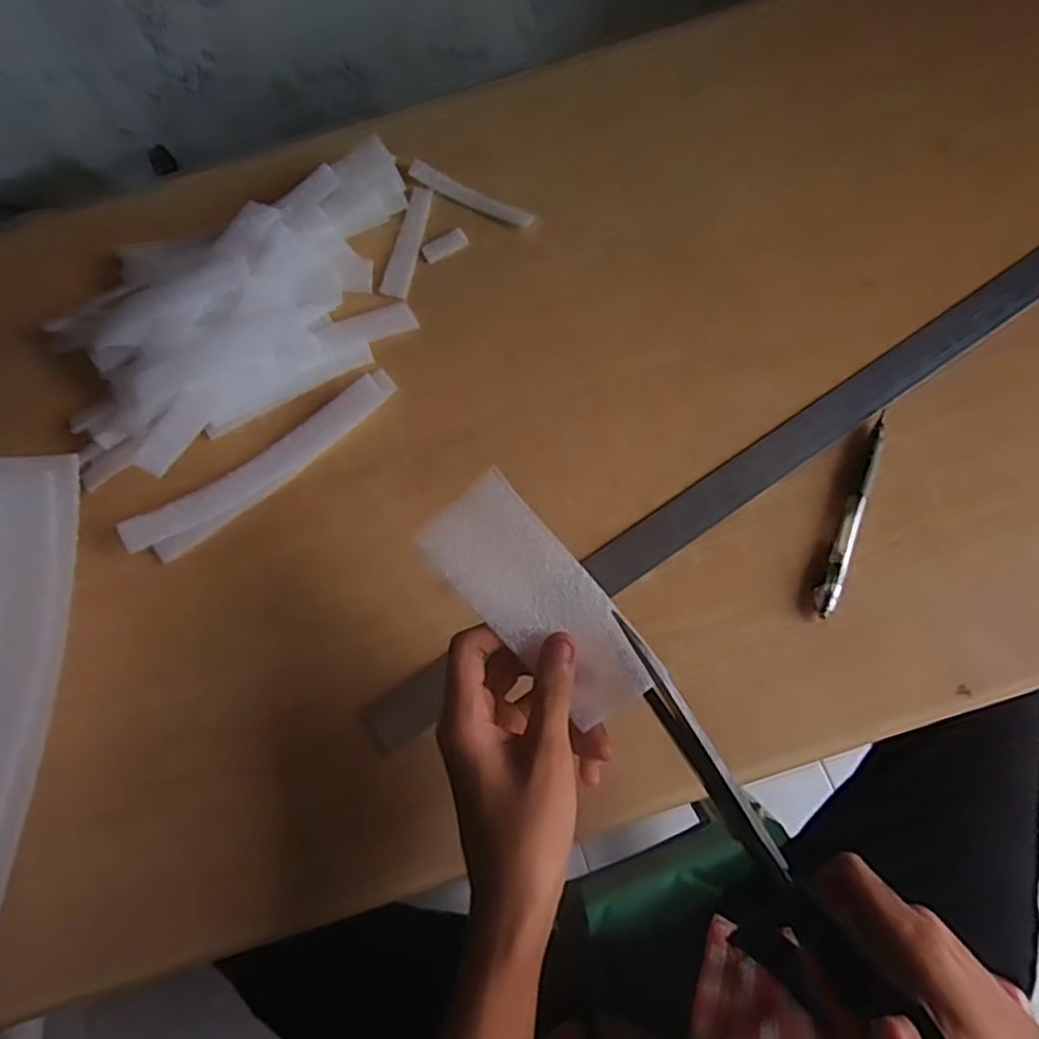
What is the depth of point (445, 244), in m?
0.518
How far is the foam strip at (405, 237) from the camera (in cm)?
52.1
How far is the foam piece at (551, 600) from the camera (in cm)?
33.4
